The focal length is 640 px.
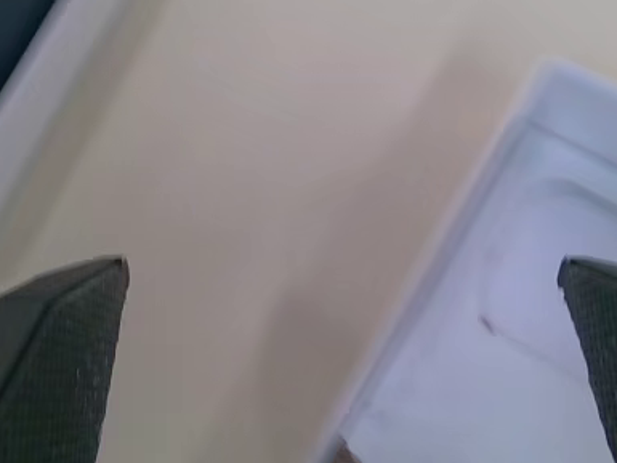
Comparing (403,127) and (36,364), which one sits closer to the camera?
(36,364)

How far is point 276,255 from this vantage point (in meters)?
0.158

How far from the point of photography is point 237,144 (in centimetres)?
16.5

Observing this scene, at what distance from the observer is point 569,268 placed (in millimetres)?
101

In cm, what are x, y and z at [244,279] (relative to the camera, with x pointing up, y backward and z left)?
(-1.2, -15.5, 1.6)

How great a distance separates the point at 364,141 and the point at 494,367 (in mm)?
65

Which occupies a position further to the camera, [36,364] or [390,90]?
[390,90]

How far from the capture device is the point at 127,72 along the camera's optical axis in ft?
0.553

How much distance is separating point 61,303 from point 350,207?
0.096 m

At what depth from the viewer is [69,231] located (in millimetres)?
156

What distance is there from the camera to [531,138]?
166mm

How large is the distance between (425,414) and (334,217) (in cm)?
5.2

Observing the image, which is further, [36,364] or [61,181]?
[61,181]

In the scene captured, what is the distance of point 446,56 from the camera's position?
0.569ft

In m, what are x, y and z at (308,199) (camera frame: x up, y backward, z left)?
(0.008, -0.162, 0.000)

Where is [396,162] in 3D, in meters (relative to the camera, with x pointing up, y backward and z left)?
(0.018, -0.165, -0.023)

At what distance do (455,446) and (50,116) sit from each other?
12.5cm

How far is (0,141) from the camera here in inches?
5.51

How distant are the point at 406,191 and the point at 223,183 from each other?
1.84 inches

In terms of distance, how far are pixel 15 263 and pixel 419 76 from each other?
11.5 centimetres

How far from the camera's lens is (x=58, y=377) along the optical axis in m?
0.072
